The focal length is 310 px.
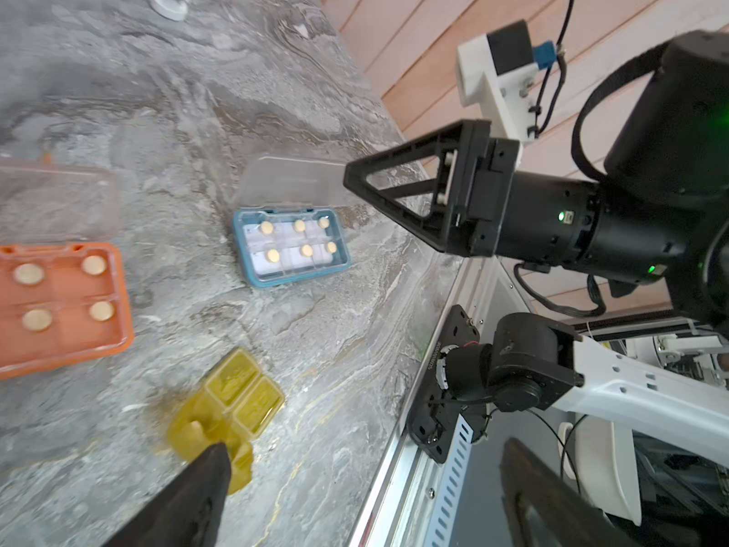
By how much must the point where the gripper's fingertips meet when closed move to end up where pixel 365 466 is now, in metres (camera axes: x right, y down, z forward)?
(0.001, 0.124, 0.202)

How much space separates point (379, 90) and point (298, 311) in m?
0.43

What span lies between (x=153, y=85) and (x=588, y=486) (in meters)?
0.82

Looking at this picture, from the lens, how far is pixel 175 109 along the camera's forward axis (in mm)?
264

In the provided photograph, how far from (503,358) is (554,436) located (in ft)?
1.29

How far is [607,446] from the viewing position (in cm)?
54.0

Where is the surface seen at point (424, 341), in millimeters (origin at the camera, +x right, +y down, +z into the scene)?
(78, 84, 402)

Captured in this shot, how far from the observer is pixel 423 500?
13.05 inches

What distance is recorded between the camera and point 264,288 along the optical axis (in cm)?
27.6

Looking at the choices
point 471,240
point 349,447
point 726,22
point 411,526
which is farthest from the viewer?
point 726,22

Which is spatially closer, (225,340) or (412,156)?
(412,156)

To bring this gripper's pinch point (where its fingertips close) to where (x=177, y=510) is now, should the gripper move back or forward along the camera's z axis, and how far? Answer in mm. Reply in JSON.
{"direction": "back", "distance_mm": 26}

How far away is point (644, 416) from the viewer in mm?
289

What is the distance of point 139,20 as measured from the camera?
0.26m

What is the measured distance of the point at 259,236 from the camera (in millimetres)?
274

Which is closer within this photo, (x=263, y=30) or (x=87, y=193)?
(x=87, y=193)

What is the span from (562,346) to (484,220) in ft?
0.75

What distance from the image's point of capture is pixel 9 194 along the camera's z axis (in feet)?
0.60

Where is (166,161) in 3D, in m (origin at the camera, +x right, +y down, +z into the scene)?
(-0.159, -0.084, 0.248)

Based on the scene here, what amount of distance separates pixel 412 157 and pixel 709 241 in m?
0.17

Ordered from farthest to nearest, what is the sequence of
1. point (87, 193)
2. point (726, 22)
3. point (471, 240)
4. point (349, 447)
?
point (726, 22) > point (349, 447) > point (87, 193) > point (471, 240)

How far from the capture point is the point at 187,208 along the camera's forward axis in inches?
9.80

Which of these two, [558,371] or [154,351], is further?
[558,371]

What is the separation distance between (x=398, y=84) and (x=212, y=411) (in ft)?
1.75

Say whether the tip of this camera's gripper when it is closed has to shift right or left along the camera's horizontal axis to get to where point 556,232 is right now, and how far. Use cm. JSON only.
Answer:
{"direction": "right", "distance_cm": 12.1}

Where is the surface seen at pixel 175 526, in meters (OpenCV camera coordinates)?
(-0.042, 0.053, 0.067)

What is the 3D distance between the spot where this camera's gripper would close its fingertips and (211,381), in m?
0.17
